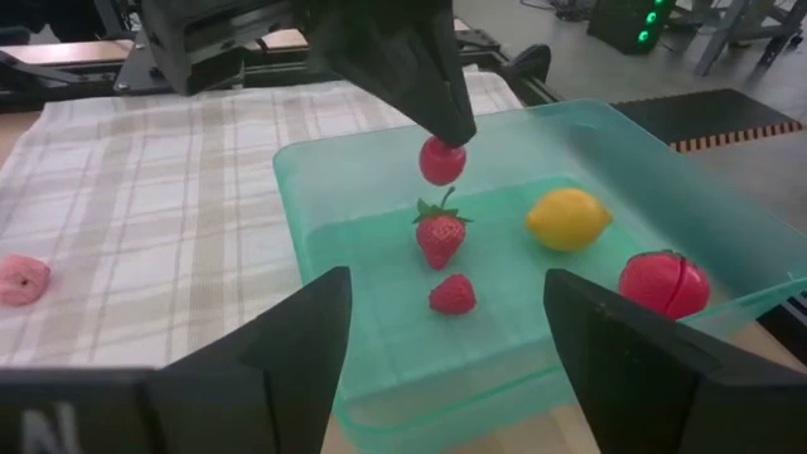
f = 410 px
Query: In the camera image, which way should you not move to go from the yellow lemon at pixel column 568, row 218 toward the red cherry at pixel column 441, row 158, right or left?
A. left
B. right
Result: B
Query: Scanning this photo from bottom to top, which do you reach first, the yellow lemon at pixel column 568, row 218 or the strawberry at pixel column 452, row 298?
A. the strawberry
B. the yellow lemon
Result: A
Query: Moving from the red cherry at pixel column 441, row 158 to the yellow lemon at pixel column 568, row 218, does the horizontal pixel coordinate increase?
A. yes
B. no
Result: A
